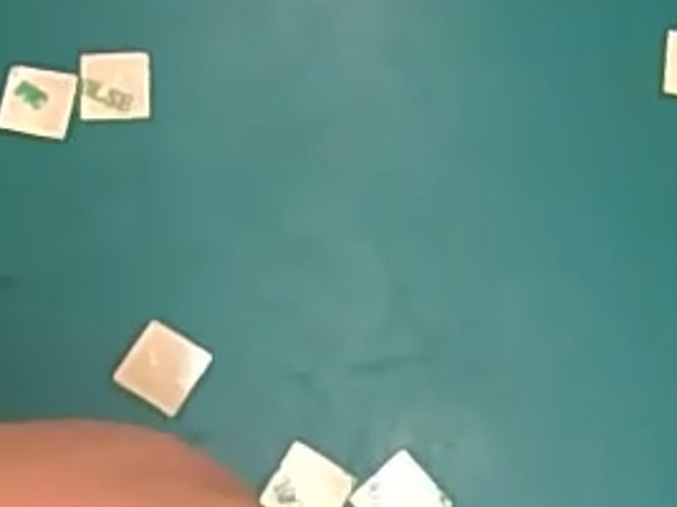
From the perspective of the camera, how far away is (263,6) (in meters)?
0.325

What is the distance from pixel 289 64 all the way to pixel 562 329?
0.084 meters

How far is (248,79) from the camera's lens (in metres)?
0.321

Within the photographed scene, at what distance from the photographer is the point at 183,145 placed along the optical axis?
318mm

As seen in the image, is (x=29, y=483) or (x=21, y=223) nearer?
(x=29, y=483)

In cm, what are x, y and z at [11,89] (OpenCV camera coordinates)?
(-7.2, -3.6, 31.7)

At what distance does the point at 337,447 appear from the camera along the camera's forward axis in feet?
0.983

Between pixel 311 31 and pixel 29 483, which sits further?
pixel 311 31

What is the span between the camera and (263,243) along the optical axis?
1.022 ft

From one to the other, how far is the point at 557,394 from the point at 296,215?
6.8 centimetres

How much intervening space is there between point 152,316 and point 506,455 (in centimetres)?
8.0

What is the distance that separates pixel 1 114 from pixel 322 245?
7.7cm

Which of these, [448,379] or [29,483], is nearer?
[29,483]

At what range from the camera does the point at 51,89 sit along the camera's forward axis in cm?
31.8

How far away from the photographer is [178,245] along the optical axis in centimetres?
30.9

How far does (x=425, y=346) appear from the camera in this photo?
30.5cm

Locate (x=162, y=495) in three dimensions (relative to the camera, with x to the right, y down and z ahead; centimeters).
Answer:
(-2.7, 3.7, 22.2)

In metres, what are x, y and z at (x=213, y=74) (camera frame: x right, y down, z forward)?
(-0.028, -0.040, 0.321)

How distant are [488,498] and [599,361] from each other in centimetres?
3.8

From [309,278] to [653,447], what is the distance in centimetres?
8.0

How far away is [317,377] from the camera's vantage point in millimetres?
304
